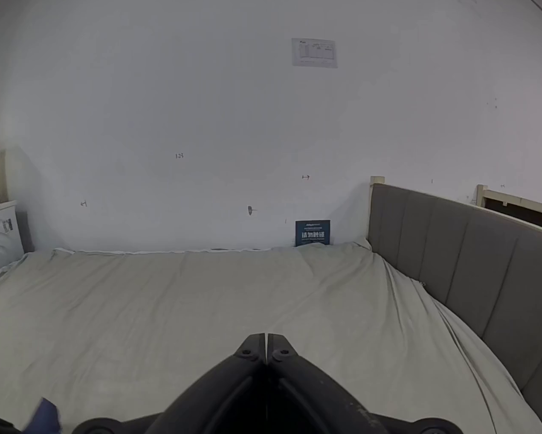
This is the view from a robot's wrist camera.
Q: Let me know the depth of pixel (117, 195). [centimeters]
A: About 114 cm from the camera.
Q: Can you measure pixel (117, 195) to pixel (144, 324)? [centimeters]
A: They're about 87 cm apart.
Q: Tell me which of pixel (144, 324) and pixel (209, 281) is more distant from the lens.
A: pixel (209, 281)
